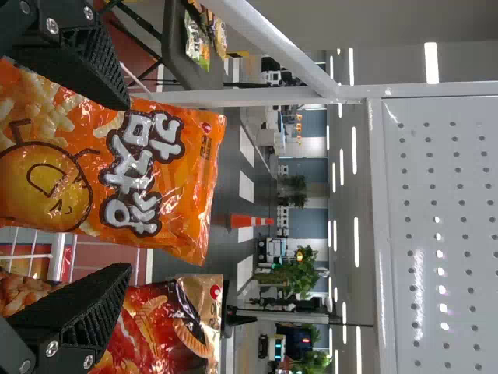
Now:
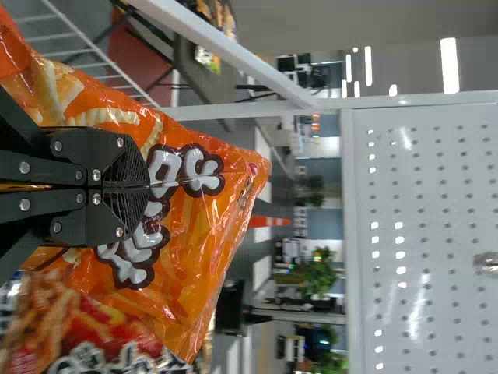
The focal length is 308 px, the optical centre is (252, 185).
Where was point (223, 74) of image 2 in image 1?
[211, 70]
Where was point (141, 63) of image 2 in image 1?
[124, 56]
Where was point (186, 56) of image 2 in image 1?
[176, 49]
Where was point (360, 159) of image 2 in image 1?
[393, 156]
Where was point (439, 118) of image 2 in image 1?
[480, 111]
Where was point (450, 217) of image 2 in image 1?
[495, 222]
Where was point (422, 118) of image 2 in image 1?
[461, 112]
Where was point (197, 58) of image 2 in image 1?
[187, 52]
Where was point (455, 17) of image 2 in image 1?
[441, 21]
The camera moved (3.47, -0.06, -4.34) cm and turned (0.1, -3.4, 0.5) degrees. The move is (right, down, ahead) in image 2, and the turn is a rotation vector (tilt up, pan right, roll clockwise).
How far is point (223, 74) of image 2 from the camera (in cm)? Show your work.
Same point in image 1: (211, 70)
Lens distortion: small
Corrected for the turn = (211, 70) rotated by (-0.1, 3.4, -0.5) degrees = (229, 72)
Disparity in x = 229 − 223 = 6 px, too small to triangulate
Estimated depth ≈ 156.2 cm
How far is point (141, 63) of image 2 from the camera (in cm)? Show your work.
Same point in image 1: (124, 56)
Lens distortion: small
Corrected for the turn = (124, 56) rotated by (-0.1, 3.4, -0.5) degrees = (144, 61)
Disparity in x = 144 − 141 = 3 px, too small to triangulate
Estimated depth ≈ 210.3 cm
